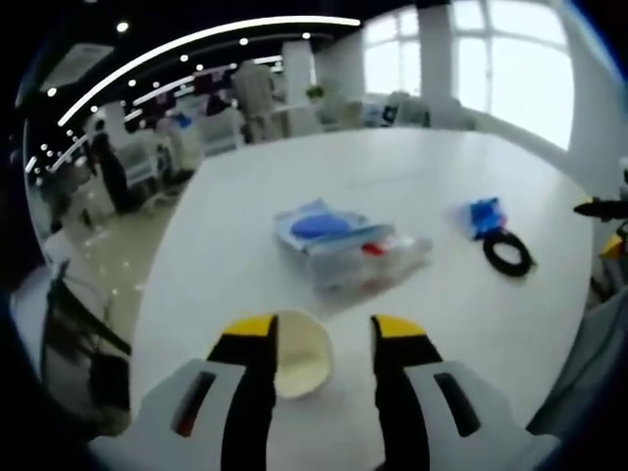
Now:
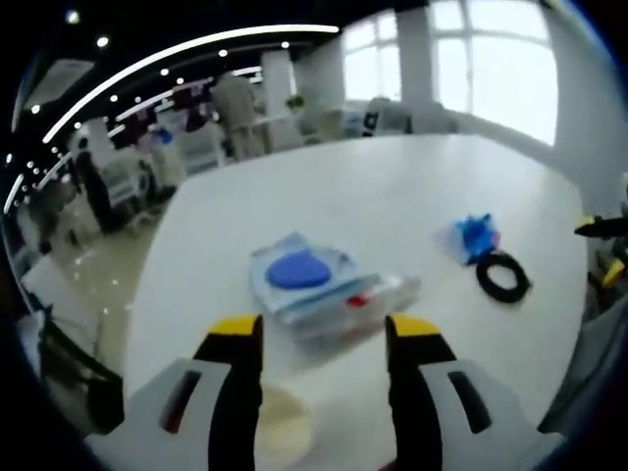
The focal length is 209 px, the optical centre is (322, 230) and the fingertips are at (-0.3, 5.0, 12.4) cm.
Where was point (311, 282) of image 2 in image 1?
[333, 232]
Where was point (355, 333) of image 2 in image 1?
[371, 284]
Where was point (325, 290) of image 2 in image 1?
[348, 232]
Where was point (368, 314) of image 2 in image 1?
[383, 266]
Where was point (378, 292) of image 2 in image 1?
[393, 247]
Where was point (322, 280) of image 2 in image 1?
[343, 231]
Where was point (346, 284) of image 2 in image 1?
[366, 228]
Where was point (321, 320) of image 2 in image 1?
[340, 266]
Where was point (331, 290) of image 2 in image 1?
[352, 233]
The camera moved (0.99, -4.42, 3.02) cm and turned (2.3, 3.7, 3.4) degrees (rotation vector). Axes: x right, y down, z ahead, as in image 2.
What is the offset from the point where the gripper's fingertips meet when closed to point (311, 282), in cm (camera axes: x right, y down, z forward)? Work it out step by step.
Same point in image 1: (333, 232)
Lens distortion: small
Without the rotation = (333, 232) rotated by (-2.3, -3.7, -3.4) degrees = (320, 240)
Shift in y = 240 - 282 = -42 px
Pixels from centre = 240 - 230 = 10 px
Depth = (focal length * move down - pixels from centre * move ahead) / shift = (209 * (-4.42) - 10 * 3.02) / (-42) = (-923.78 - 30.2) / (-42) = -953.98 / (-42) = 22.7 cm
Right of the camera = (x - centre x) * depth / focal length = (311 - 322) * 22.7 / 209 = -1.2 cm
Down from the camera = (y - centre y) * depth / focal length = (282 - 230) * 22.7 / 209 = 5.6 cm
Offset = (right, down, depth) - fingertips = (-1.2, 5.6, 22.7) - (-0.3, 5.0, 12.4) = (-0.9, 0.6, 10.3) cm
If I closed now, would that point be between the fingertips? no
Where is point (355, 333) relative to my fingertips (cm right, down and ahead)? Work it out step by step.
Same point in image 1: (371, 284)
Lens distortion: too large to triangulate
Depth ≈ 22.8 cm
Right of the camera ≈ 4.0 cm
Down from the camera ≈ 12.3 cm
Offset = (right, down, depth) - fingertips = (4.0, 12.3, 22.8) - (-0.3, 5.0, 12.4) = (4.3, 7.3, 10.4) cm
If I closed now, would that point be between the fingertips? no
